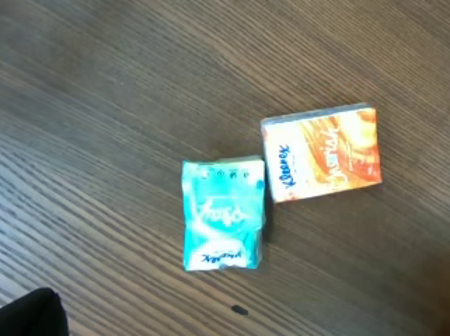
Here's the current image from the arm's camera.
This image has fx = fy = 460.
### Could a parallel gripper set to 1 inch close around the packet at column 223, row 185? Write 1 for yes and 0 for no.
0

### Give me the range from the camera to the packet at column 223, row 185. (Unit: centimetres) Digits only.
27.5

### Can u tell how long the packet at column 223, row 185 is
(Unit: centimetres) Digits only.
6.7

